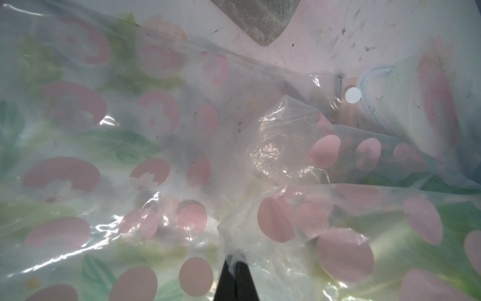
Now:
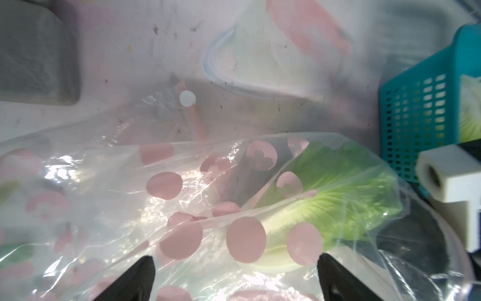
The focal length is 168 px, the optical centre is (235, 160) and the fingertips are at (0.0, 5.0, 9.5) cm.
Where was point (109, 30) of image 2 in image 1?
[314, 9]
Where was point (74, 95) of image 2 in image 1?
[269, 41]
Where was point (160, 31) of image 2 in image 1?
[345, 34]
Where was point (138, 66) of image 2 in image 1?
[319, 49]
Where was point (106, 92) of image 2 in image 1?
[288, 53]
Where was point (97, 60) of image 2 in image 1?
[295, 24]
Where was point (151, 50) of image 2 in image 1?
[333, 44]
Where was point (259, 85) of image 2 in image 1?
[390, 126]
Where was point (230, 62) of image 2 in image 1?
[379, 92]
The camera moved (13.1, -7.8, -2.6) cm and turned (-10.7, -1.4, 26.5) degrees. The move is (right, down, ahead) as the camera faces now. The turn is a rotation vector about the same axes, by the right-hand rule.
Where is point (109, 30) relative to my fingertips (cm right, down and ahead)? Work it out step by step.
Match in image 1: (314, 9)
Lens distortion: small
With the camera's turn undone = (314, 9) rotated by (10.7, 1.4, -26.5) degrees = (235, -89)
Shift in x = 235 - 109 = 126 px
Pixels from centre = 235 - 235 = 0 px
Depth = (focal length × move right - pixels from centre × move ahead) / shift = (168 × 13.1 - 0 × (-2.6)) / 126 = (2200.8 - 0) / 126 = 2200.8 / 126 = 17.5 cm
Right of the camera ≈ -13.0 cm
Down from the camera ≈ -12.7 cm
From the fingertips = (right, down, depth) - fingertips = (-13.0, -12.7, 17.5) - (0.0, 5.0, 9.5) = (-13.0, -17.7, 8.0) cm
Is that point where the fingertips would close? no
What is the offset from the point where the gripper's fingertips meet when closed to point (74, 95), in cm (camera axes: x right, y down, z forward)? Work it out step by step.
Match in image 1: (269, 41)
Lens distortion: small
With the camera's turn undone = (269, 41) rotated by (10.7, 1.4, -26.5) degrees = (205, -18)
Shift in x = 205 - 74 = 131 px
Pixels from centre = 205 - 235 = -30 px
Depth = (focal length × move right - pixels from centre × move ahead) / shift = (168 × 13.1 - (-30) × (-2.6)) / 131 = (2200.8 - 78) / 131 = 2122.8 / 131 = 16.2 cm
Right of the camera ≈ -15.5 cm
Down from the camera ≈ -5.9 cm
From the fingertips = (right, down, depth) - fingertips = (-15.5, -5.9, 16.2) - (0.0, 5.0, 9.5) = (-15.5, -10.9, 6.7) cm
Is that point where the fingertips would close? no
